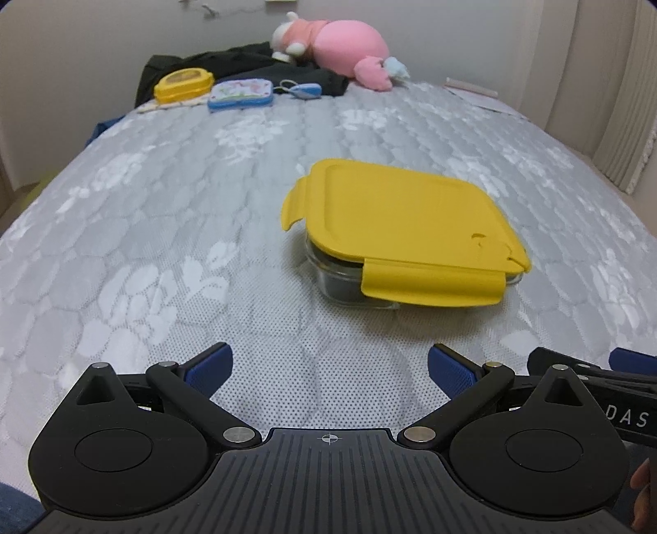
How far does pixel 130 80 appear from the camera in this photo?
0.995 metres

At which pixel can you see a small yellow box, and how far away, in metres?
(184, 84), 0.613 metres

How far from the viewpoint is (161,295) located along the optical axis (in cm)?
24.3

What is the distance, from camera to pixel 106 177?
38.1 centimetres

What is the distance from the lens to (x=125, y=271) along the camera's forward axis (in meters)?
0.258

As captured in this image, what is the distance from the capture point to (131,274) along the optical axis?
0.256 metres

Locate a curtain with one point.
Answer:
(631,109)

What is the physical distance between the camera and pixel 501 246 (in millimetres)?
235

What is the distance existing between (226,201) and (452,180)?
259mm

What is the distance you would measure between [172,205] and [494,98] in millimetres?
1378

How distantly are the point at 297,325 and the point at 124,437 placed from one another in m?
0.191

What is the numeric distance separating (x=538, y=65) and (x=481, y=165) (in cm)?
111.5

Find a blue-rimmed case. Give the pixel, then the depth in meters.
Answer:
(241, 93), 0.591 meters

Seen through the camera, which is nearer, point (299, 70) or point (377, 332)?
point (377, 332)

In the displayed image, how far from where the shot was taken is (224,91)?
0.594 m

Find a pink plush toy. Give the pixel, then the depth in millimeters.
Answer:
(337, 45), 772 millimeters

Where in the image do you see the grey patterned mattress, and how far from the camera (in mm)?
[164, 230], 304 mm

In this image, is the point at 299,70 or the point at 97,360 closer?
the point at 97,360

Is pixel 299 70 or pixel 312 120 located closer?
pixel 312 120

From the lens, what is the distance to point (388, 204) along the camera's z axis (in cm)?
25.2

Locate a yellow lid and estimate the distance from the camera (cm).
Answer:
(407,222), 23.8 cm

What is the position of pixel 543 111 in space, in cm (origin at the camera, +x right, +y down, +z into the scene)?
(107.4, -79.4, 110.5)

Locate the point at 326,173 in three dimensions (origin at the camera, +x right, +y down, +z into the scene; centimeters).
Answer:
(-0.2, -8.8, 27.0)
